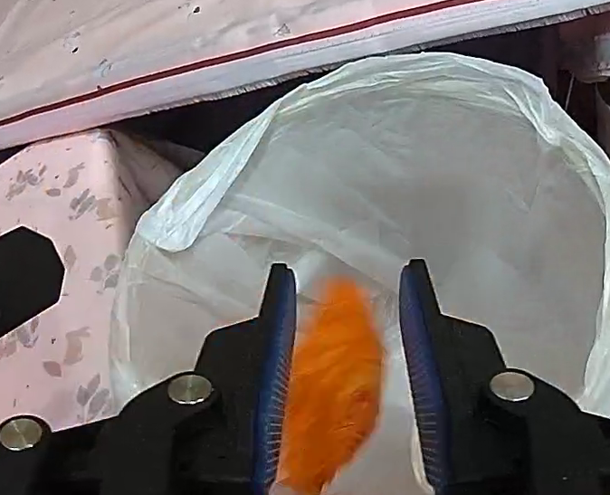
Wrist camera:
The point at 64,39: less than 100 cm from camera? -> Yes.
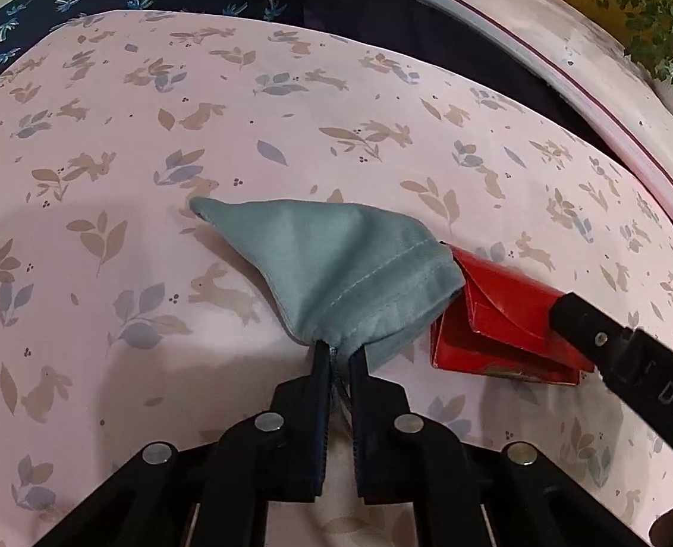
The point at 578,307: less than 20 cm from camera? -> Yes.
